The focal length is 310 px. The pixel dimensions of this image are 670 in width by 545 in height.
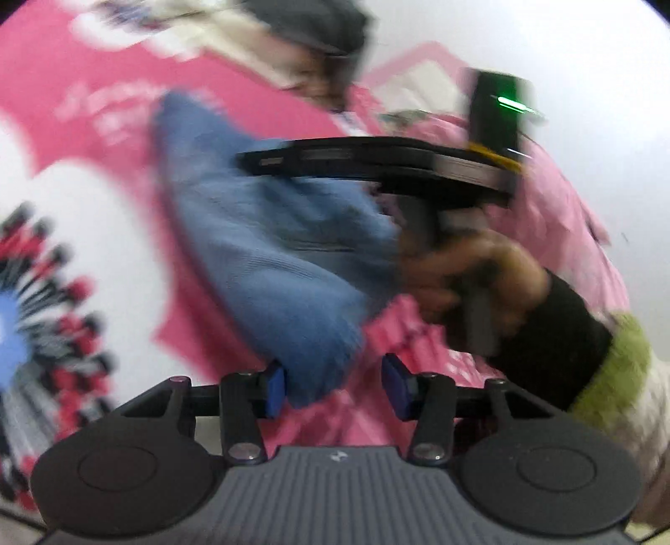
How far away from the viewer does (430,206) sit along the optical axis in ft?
0.569

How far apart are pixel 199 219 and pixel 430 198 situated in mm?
129

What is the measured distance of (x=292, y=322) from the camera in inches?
5.48

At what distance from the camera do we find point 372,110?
3.706 feet

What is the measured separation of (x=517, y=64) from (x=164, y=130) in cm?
168.2

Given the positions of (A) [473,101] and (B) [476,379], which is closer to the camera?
(A) [473,101]

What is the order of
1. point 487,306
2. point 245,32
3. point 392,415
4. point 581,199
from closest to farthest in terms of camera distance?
point 487,306 → point 392,415 → point 245,32 → point 581,199

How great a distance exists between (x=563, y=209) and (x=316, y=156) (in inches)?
19.14

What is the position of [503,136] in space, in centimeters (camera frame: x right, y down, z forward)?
(9.2, -8.5, 14.1)

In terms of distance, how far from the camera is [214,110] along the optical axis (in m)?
0.190

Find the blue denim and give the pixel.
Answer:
(271, 252)

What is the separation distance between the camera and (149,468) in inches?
1.89

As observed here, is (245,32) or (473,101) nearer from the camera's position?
(473,101)

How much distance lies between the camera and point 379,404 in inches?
9.75

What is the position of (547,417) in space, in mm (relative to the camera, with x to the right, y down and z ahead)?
(59, 37, 69)

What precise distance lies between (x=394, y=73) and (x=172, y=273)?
156.9cm

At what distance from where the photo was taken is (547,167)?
1.453ft

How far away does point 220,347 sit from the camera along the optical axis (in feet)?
0.518
